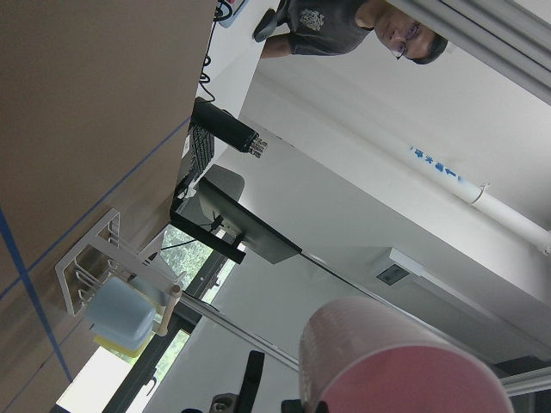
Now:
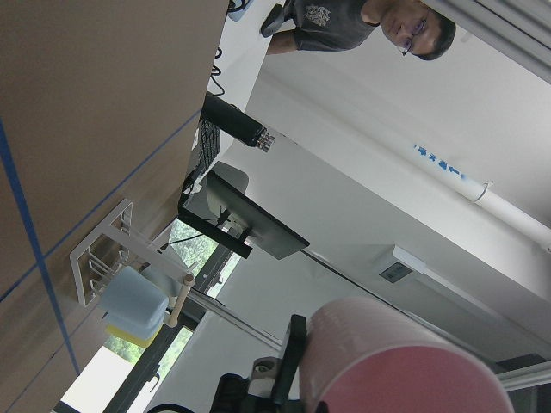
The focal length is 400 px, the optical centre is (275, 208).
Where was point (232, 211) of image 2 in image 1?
[225, 217]
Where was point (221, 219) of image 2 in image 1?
[215, 225]
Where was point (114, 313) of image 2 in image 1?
[100, 325]
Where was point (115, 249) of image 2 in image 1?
[104, 258]
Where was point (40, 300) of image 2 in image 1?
[26, 312]
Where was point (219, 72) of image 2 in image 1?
[208, 80]
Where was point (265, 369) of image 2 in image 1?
[223, 407]
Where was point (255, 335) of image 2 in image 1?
[249, 341]
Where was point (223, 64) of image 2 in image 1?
[213, 70]
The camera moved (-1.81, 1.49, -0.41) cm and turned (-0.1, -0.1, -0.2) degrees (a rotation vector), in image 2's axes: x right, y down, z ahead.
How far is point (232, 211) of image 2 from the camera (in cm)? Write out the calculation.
Match in image 1: (225, 217)
Lens distortion: small
Corrected for the turn = (225, 217) rotated by (0.1, 0.1, 0.2) degrees = (226, 216)
Parallax in x = 226 - 232 = -6 px, too small to triangulate
Estimated depth ≈ 116.4 cm
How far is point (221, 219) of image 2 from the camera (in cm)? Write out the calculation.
Match in image 1: (215, 225)
Lens distortion: small
Corrected for the turn = (215, 225) rotated by (0.1, 0.1, 0.2) degrees = (216, 224)
Parallax in x = 216 - 221 = -5 px, too small to triangulate
Estimated depth ≈ 127.9 cm
